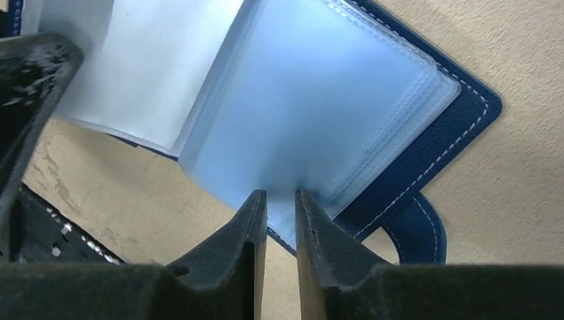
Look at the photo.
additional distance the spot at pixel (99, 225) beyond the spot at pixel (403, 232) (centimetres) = 9.4
